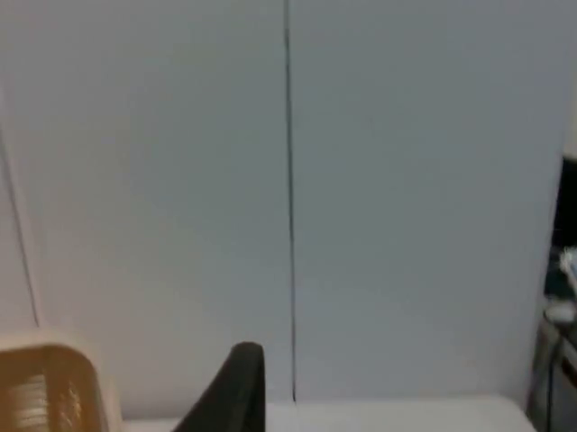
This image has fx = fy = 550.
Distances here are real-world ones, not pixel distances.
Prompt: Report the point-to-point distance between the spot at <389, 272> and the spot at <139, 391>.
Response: The spot at <389, 272> and the spot at <139, 391> sit about 45.0 centimeters from each other.

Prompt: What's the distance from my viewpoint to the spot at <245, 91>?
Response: The spot at <245, 91> lies at roughly 75.1 centimeters from the camera.

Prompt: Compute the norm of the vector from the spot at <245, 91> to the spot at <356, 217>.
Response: The Euclidean distance from the spot at <245, 91> to the spot at <356, 217> measures 24.8 centimeters.

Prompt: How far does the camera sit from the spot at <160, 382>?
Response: Measured from the camera, the spot at <160, 382> is 89.9 centimeters away.

